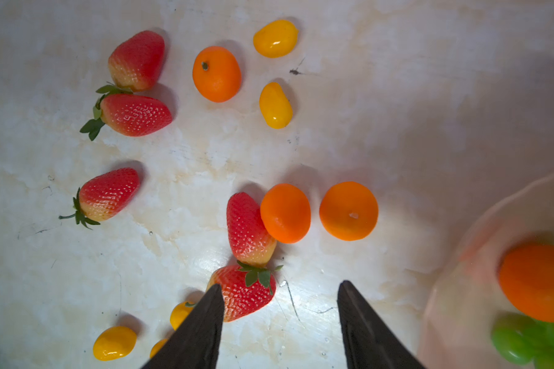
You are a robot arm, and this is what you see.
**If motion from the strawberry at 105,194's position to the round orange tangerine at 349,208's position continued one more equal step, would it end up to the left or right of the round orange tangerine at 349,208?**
right

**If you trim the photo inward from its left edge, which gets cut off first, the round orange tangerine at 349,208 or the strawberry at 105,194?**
the strawberry

